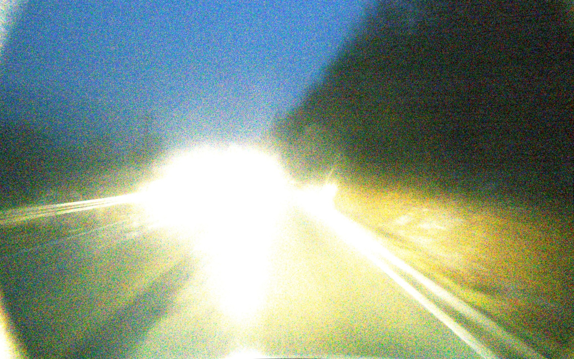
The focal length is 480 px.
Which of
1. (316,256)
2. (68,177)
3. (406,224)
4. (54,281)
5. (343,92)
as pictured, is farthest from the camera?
(68,177)

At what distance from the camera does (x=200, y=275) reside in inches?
292

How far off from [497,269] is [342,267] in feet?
8.11

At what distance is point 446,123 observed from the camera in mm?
19375

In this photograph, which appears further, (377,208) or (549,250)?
(377,208)

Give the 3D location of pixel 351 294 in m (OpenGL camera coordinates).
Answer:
(0.79, -1.48, -6.34)

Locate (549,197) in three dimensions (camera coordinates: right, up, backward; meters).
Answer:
(4.59, -0.36, -8.59)

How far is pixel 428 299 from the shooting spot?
20.7 ft

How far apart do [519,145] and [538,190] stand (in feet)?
12.8

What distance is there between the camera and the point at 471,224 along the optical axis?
1019cm

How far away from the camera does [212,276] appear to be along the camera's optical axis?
24.0ft

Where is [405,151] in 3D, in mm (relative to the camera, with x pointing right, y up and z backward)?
(5853, 1216, -24751)

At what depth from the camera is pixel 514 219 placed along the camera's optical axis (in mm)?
8865

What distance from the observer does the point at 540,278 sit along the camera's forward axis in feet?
21.5

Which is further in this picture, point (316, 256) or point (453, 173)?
point (453, 173)

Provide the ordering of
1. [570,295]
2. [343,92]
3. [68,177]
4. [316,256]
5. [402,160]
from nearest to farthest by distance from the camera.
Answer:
[570,295], [316,256], [402,160], [343,92], [68,177]

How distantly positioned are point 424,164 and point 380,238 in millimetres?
10686

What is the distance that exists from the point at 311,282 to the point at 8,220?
285 inches

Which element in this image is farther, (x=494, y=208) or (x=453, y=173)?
(x=453, y=173)

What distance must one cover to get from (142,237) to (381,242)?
5.85 m

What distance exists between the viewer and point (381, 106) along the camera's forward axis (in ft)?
92.5

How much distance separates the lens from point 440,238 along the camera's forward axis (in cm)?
1058

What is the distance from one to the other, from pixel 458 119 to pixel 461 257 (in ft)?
38.8
